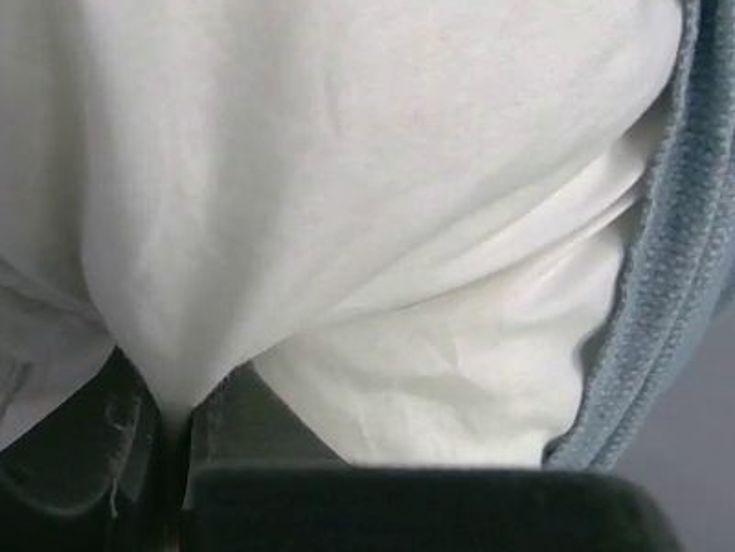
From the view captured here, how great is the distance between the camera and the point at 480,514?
35mm

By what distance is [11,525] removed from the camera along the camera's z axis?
3.6 cm

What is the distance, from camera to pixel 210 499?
35 mm

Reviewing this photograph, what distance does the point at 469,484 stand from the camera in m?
0.037

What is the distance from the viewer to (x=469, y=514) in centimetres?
3.5

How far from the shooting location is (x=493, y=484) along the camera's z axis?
37mm

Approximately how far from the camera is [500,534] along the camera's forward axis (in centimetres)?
3.5
